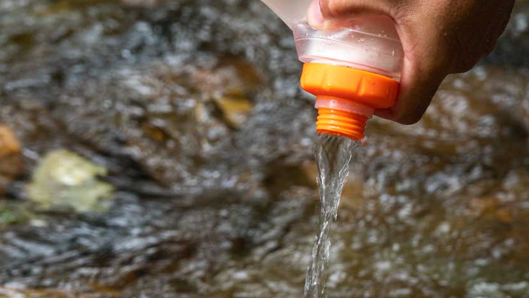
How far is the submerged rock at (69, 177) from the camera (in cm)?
298.4
